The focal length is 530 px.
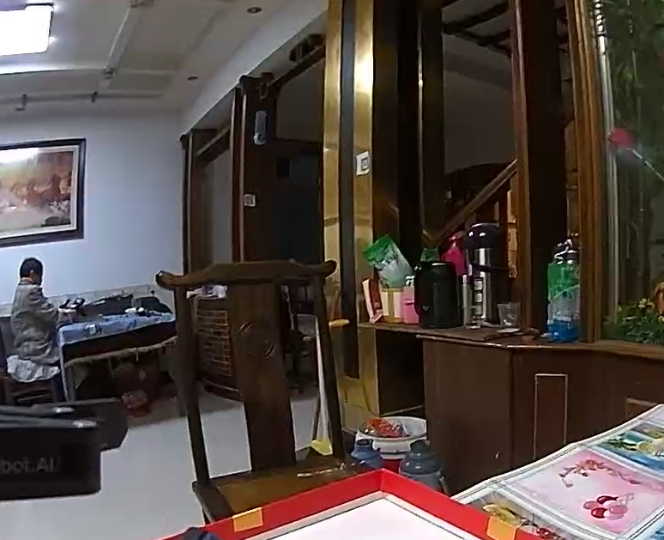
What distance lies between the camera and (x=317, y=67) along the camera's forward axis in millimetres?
3586

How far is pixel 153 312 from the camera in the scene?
403.0 centimetres

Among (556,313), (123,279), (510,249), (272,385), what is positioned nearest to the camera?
(272,385)

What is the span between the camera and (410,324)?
1951mm

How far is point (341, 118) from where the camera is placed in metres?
2.478

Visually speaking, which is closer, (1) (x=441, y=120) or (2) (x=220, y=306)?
(1) (x=441, y=120)

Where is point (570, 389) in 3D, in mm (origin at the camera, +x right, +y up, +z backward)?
(708, -343, -1426)

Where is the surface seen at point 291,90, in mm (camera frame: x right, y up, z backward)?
(-367, 1424, -4029)

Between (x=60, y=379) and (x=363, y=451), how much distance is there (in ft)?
8.808

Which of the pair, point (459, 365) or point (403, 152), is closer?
point (459, 365)

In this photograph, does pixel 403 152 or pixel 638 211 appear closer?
pixel 638 211

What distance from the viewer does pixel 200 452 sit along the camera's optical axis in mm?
1157

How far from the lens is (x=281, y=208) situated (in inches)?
171.32

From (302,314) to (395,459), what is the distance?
1583 millimetres

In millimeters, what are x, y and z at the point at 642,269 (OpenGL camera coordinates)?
(899, 35, -1361)

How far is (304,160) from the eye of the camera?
4954 mm

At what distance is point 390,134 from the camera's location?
2.304 meters

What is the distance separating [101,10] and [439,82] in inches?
98.28

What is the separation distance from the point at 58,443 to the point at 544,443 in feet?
5.259

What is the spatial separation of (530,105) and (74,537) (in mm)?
2407

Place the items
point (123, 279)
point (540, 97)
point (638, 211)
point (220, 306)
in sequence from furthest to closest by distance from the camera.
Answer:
1. point (123, 279)
2. point (220, 306)
3. point (540, 97)
4. point (638, 211)

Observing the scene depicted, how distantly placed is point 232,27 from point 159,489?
3132 millimetres

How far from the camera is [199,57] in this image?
4.142 m
